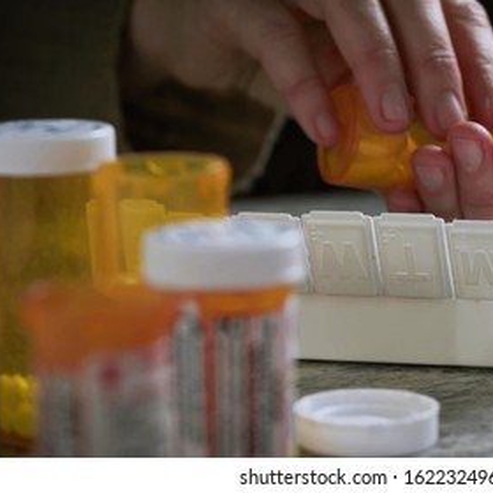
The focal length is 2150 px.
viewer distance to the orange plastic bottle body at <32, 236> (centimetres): 57.9
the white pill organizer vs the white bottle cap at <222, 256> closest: white bottle cap
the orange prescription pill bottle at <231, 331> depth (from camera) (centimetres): 51.7
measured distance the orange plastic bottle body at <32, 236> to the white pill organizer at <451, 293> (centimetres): 13.6
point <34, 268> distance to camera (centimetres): 58.3
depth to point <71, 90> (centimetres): 88.4
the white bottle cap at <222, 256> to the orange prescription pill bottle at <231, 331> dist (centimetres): 2.1
